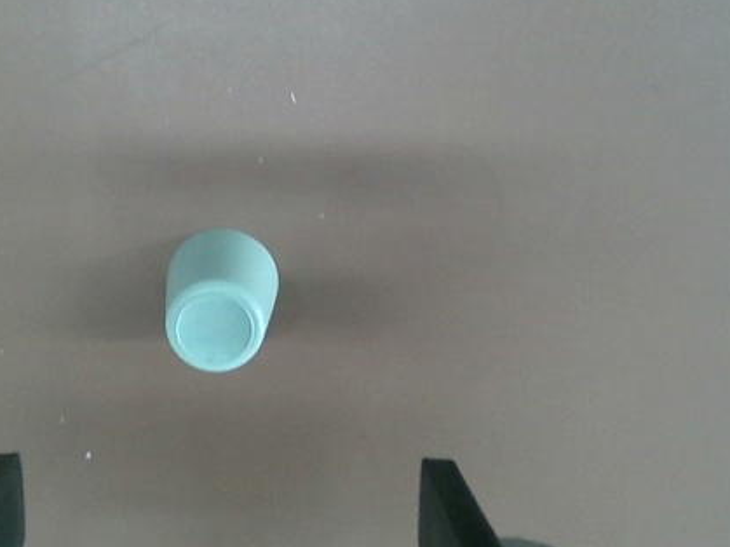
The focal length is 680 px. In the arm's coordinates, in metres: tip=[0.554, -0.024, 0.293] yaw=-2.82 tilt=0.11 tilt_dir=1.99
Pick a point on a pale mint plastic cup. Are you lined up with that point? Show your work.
Pale mint plastic cup: pixel (223, 277)
Where the gripper would land: (247, 219)
Offset right in the image ≈ -0.013 m
Offset up in the image ≈ -0.019 m
Image right, in the arm's axes = (cos(yaw), sin(yaw)) = (cos(-2.82), sin(-2.82)) = (-0.949, -0.316)
Image up, in the arm's axes = (-sin(yaw), cos(yaw)) = (0.316, -0.949)
Move = offset right · image right + offset up · image up = -0.013 · (-0.949, -0.316) + (-0.019) · (0.316, -0.949) = (0.006, 0.022) m
Goal = tip + move = (0.554, -0.024) + (0.006, 0.022) = (0.560, -0.002) m
Distance to move = √(0.006² + 0.022²) = 0.023 m
Lined up (within 0.02 m)? 0.023 ≥ 0.02, so no
